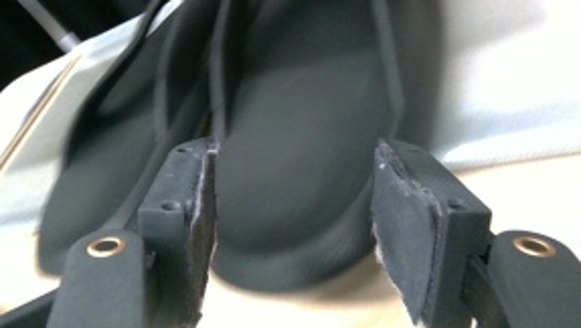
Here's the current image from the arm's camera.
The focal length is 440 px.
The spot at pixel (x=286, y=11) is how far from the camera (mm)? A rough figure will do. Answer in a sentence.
Looking through the camera, the spot at pixel (x=286, y=11) is about 248mm away.
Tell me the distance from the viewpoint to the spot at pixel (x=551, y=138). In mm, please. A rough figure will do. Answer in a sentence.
The spot at pixel (x=551, y=138) appears at a camera distance of 155mm.
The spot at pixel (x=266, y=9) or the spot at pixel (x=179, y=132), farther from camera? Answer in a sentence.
Of the spot at pixel (x=266, y=9) and the spot at pixel (x=179, y=132), the more remote from the camera is the spot at pixel (x=266, y=9).
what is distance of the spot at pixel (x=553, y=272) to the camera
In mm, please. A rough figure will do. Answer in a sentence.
By my estimate, the spot at pixel (x=553, y=272) is 65mm from the camera.
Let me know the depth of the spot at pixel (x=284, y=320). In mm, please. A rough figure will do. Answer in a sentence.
The image puts the spot at pixel (x=284, y=320) at a depth of 166mm.
